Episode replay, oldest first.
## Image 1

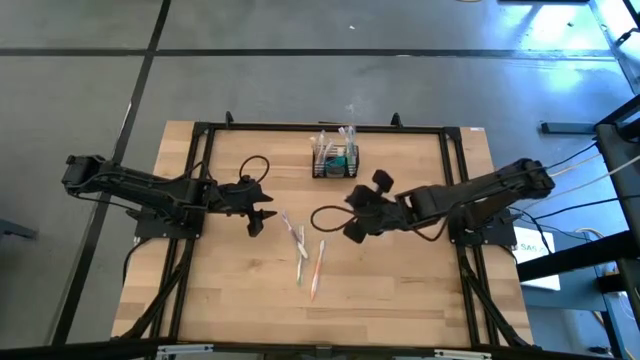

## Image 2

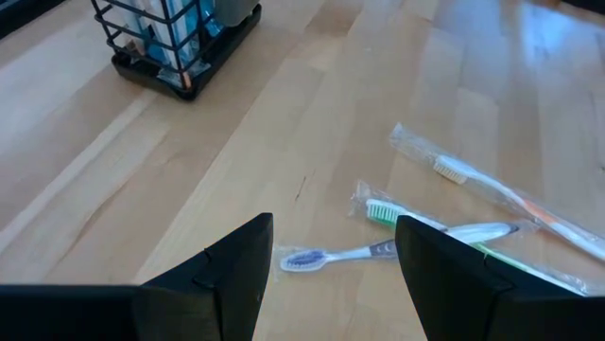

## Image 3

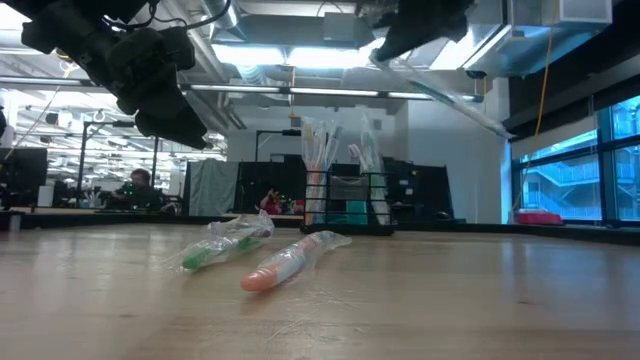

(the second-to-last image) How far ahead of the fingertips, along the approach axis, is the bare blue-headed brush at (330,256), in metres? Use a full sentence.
Looking down the gripper's axis, the fingertips are behind the bare blue-headed brush at (330,256) by 0.088 metres.

